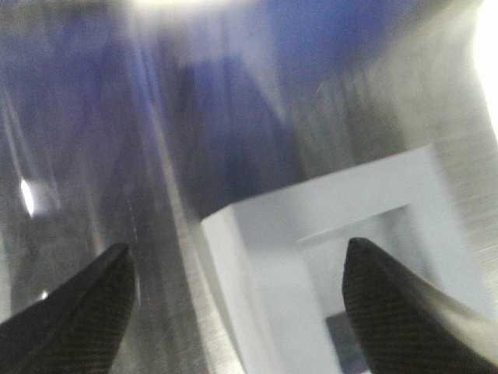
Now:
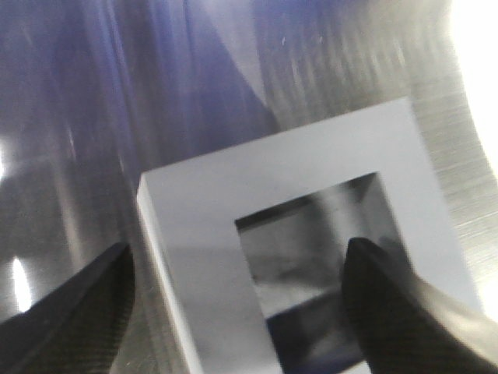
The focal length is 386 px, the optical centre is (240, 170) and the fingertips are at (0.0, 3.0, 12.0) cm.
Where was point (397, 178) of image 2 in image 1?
[424, 209]
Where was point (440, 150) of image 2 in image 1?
[461, 184]
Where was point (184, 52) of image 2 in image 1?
[222, 103]
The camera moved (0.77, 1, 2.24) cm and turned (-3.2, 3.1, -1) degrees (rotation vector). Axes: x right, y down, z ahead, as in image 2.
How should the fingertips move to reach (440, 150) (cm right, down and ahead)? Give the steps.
Match in image 1: (461, 184)
Lens distortion: small
Without the rotation = (461, 184) rotated by (3.2, -3.1, 1) degrees = (434, 166)
Parallax in y = 166 − 150 = 16 px
Pixels from centre = 166 − 170 = -4 px
Depth = (focal length × move down − pixels from centre × move ahead) / parallax = (386 × 1 − (-4) × 2.24) / 16 = (386 − (-8.96)) / 16 = 394.96 / 16 = 24.7 cm
Right of the camera = (x − centre x) × depth / focal length = (440 − 240) × 24.7 / 386 = 12.8 cm
Down from the camera = (y − centre y) × depth / focal length = (150 − 170) × 24.7 / 386 = -1.3 cm
From the fingertips = (right, down, depth) − fingertips = (12.8, -1.3, 24.7) − (0.0, 3.0, 12.0) = (12.8, -4.3, 12.7) cm
Between the fingers? no
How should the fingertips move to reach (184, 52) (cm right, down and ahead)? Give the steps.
Match in image 1: (222, 103)
Lens distortion: small
Without the rotation = (222, 103) rotated by (3.2, -3.1, 1) degrees = (202, 80)
Parallax in y = 80 − 52 = 28 px
Pixels from centre = 80 − 170 = -90 px
Depth = (focal length × move down − pixels from centre × move ahead) / parallax = (386 × 1 − (-90) × 2.24) / 28 = (386 − (-201.6)) / 28 = 587.6 / 28 = 21.0 cm
Right of the camera = (x − centre x) × depth / focal length = (184 − 240) × 21.0 / 386 = -3.0 cm
Down from the camera = (y − centre y) × depth / focal length = (52 − 170) × 21.0 / 386 = -6.4 cm
From the fingertips = (right, down, depth) − fingertips = (-3.0, -6.4, 21.0) − (0.0, 3.0, 12.0) = (-3.0, -9.4, 9.0) cm
Between the fingers? no
